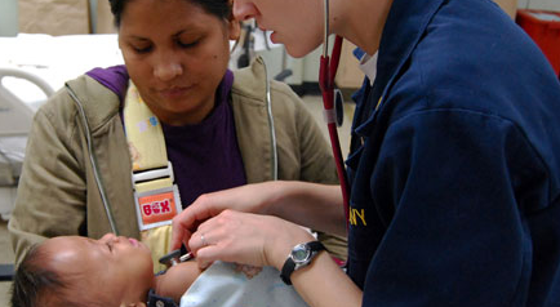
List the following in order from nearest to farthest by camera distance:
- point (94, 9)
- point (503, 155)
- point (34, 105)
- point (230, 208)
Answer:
point (503, 155) → point (230, 208) → point (34, 105) → point (94, 9)

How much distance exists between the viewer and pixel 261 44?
164 inches

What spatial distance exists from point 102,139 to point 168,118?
18 cm

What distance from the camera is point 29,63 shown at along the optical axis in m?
3.08

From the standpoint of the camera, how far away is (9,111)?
98.0 inches

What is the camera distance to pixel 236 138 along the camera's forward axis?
1470 mm

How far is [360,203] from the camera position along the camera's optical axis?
802mm

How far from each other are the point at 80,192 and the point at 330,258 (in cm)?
68

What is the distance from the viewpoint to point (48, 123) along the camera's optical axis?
128 cm

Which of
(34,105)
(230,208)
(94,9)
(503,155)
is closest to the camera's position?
(503,155)

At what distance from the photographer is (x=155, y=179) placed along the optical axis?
135 centimetres

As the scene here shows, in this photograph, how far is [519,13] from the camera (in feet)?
17.8

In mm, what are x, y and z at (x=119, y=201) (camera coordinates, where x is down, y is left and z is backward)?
(116, 384, -1321)

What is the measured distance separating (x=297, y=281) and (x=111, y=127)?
0.65 metres

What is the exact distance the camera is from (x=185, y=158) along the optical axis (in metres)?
1.43

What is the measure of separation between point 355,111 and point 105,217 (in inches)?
27.4

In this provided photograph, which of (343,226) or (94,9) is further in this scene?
(94,9)

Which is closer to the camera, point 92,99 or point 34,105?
point 92,99

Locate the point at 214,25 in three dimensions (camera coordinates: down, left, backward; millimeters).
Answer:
(-300, 152, -1294)

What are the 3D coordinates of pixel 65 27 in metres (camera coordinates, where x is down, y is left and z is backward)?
(-1.11, 1.90, -4.85)

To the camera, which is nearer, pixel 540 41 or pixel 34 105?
pixel 34 105

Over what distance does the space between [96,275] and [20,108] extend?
63.9 inches

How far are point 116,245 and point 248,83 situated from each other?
1.81 feet
